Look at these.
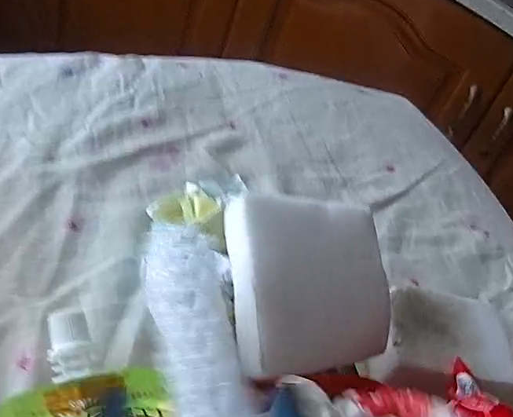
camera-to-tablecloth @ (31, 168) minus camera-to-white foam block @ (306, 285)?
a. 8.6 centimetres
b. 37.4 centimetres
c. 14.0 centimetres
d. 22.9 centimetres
a
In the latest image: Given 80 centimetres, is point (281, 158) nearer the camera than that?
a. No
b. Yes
b
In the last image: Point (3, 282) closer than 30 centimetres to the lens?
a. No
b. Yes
b
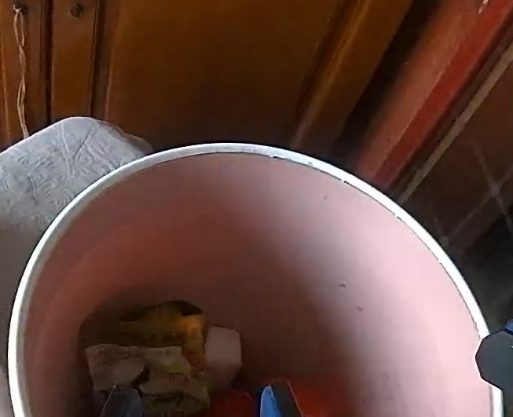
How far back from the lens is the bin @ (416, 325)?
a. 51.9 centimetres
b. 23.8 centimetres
b
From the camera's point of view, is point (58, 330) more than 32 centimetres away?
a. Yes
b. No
b
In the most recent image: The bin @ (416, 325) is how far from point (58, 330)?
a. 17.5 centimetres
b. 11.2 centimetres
a
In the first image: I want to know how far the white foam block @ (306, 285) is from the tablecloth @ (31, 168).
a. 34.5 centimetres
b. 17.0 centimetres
b
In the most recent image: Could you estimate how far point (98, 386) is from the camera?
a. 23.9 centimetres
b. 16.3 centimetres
a
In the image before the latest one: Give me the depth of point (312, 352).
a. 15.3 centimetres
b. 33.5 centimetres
a
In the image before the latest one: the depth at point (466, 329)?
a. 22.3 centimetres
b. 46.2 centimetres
a
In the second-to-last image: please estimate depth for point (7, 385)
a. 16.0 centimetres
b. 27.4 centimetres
a
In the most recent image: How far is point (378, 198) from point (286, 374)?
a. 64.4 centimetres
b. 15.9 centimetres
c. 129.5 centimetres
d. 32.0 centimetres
b
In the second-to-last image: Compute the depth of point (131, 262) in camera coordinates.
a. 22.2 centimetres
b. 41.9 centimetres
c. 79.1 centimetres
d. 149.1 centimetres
a
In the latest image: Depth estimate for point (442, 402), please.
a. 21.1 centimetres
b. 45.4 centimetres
a
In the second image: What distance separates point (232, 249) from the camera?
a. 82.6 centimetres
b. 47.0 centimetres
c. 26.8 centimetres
c
